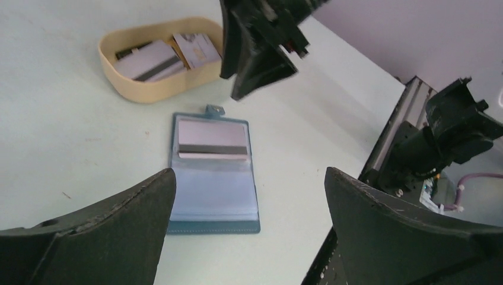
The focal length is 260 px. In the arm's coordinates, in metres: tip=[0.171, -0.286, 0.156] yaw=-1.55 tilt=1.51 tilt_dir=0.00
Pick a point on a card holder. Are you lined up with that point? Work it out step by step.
Card holder: pixel (215, 207)
Going straight down, the gripper lands at: (204, 241)
Error right in the picture ≈ 0.007 m
Error up in the picture ≈ 0.033 m
Picture right, in the arm's axes = (cos(yaw), sin(yaw)) = (cos(-1.55), sin(-1.55)) = (0.021, -1.000)
Picture up, in the arm's axes = (-sin(yaw), cos(yaw)) = (1.000, 0.021)
Move = error right × picture right + error up × picture up = 0.007 × (0.021, -1.000) + 0.033 × (1.000, 0.021) = (0.033, -0.006) m
New position = tip + move = (0.171, -0.286) + (0.033, -0.006) = (0.204, -0.292) m
Length of the move = √(0.033² + (-0.006)²) = 0.034 m
Lined up (within 0.02 m)? 0.034 ≥ 0.02, so no
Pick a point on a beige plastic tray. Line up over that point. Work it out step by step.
Beige plastic tray: pixel (142, 92)
Going straight down, the gripper lands at: (204, 241)
Error right in the picture ≈ -0.099 m
Error up in the picture ≈ 0.157 m
Picture right, in the arm's axes = (cos(yaw), sin(yaw)) = (cos(-1.55), sin(-1.55)) = (0.021, -1.000)
Picture up, in the arm's axes = (-sin(yaw), cos(yaw)) = (1.000, 0.021)
Move = error right × picture right + error up × picture up = -0.099 × (0.021, -1.000) + 0.157 × (1.000, 0.021) = (0.155, 0.102) m
New position = tip + move = (0.171, -0.286) + (0.155, 0.102) = (0.326, -0.184) m
Length of the move = √(0.155² + 0.102²) = 0.186 m
Lined up before the move (within 0.02 m)? 0.186 ≥ 0.02, so no
